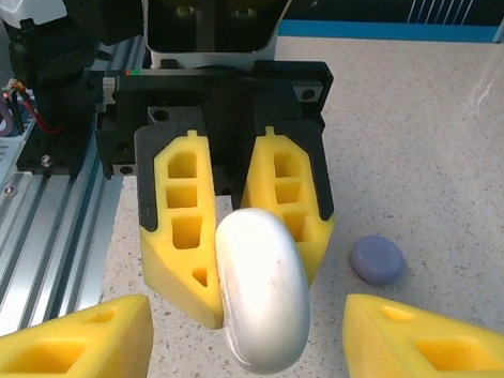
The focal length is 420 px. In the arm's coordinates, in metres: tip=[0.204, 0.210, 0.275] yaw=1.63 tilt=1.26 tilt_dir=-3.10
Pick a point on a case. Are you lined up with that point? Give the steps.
Case: pixel (262, 290)
Spot straight below the gripper: (239, 364)
Gap right in the image ~ 0.005 m
Gap up in the image ~ 0.013 m
Image right, in the arm's axes = (cos(yaw), sin(yaw)) = (cos(1.63), sin(1.63)) = (-0.059, 0.998)
Image up, in the arm's axes = (-sin(yaw), cos(yaw)) = (-0.998, -0.059)
Move = gap right * image right + gap up * image up = 0.005 * (-0.059, 0.998) + 0.013 * (-0.998, -0.059) = (-0.013, 0.004) m
Goal = tip + move = (0.204, 0.210) + (-0.013, 0.004) = (0.191, 0.214) m
Length of the move = sqrt((-0.013)**2 + 0.004**2) = 0.014 m
Lined up (within 0.02 m)? 0.014 < 0.02, so yes
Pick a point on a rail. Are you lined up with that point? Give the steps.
Rail: pixel (15, 221)
Spot straight below the gripper: (239, 364)
Gap right in the image ~ -0.216 m
Gap up in the image ~ 0.219 m
Image right, in the arm's axes = (cos(yaw), sin(yaw)) = (cos(1.63), sin(1.63)) = (-0.059, 0.998)
Image up, in the arm's axes = (-sin(yaw), cos(yaw)) = (-0.998, -0.059)
Move = gap right * image right + gap up * image up = -0.216 * (-0.059, 0.998) + 0.219 * (-0.998, -0.059) = (-0.206, -0.228) m
Goal = tip + move = (0.204, 0.210) + (-0.206, -0.228) = (-0.002, -0.018) m
Length of the move = sqrt((-0.206)**2 + (-0.228)**2) = 0.307 m
Lined up (within 0.02 m)? 0.307 >= 0.02, so no
